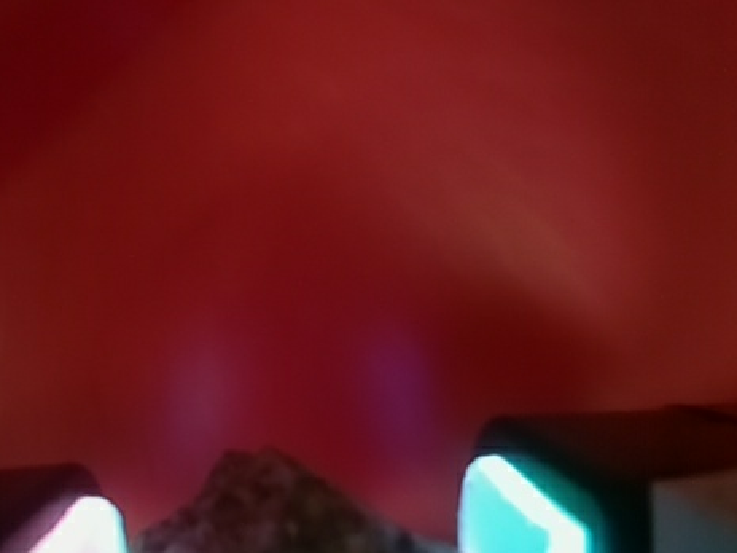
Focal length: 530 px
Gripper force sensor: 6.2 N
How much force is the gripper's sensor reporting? 6.2 N
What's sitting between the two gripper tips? A rough, speckled brownish lump is between the gripper tips.
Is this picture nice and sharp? No, it's quite blurry.
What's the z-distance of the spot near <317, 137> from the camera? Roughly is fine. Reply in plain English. 0.08 metres, roughly.
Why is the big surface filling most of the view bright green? It isn't green; the surface is red.
